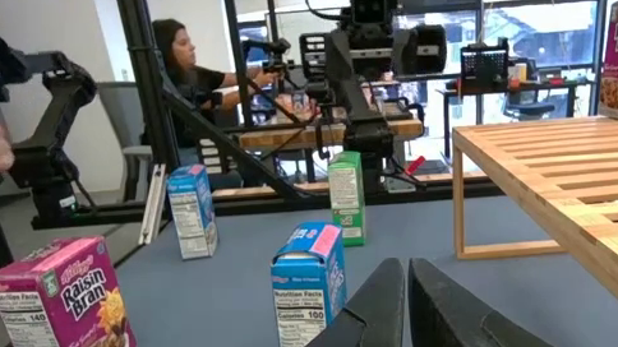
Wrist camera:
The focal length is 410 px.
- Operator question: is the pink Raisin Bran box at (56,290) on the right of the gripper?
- no
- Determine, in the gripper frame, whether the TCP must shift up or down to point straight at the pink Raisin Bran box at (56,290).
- down
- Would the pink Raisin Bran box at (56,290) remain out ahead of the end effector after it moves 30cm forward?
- no
